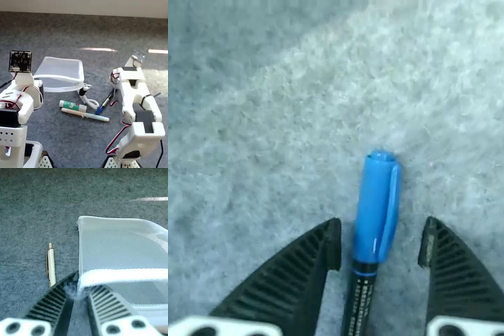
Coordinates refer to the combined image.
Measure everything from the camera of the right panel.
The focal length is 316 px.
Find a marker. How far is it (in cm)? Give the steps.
Position in the image: (376, 204)
Endpoints: (353, 242), (389, 247)
Size in pixels = sqrt((389 - 353)^2 + (247 - 242)^2) = 36 px
Real size: about 1.4 cm
Depth = focal length * real size / size in pixels = 316 * 1.4 / 36 = 12.3 cm
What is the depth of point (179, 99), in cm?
12.4
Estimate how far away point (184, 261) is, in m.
0.139
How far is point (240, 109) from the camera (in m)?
0.121
